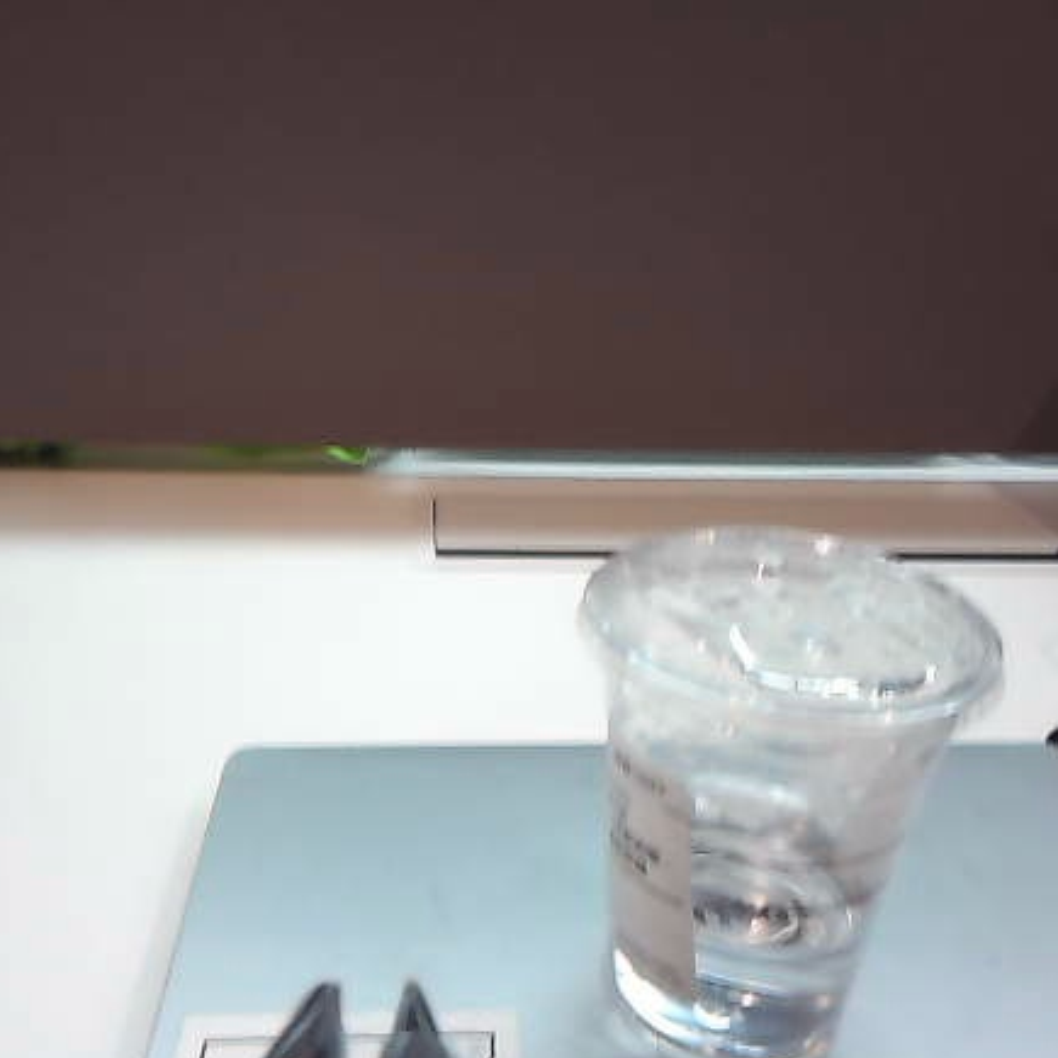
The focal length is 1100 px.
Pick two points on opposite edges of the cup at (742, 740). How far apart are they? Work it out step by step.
Physical span ≈ 13.8 cm
Opposite edges: (621, 1004), (835, 540)
Span in pixels = √((835 - 621)² + (1004 - 540)²) = 511 px
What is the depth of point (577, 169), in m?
0.654
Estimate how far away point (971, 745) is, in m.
0.433
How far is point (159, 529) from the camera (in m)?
0.647
